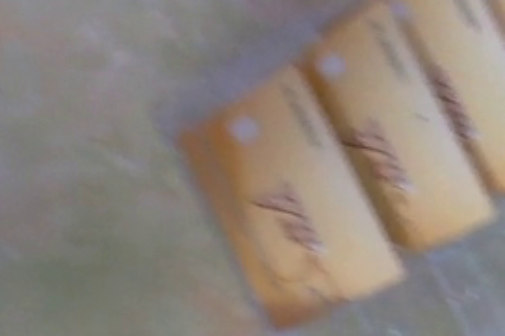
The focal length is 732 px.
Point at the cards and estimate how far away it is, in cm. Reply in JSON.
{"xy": [424, 114], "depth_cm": 25.5}
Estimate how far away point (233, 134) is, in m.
0.273
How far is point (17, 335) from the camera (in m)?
0.235
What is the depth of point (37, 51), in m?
0.267
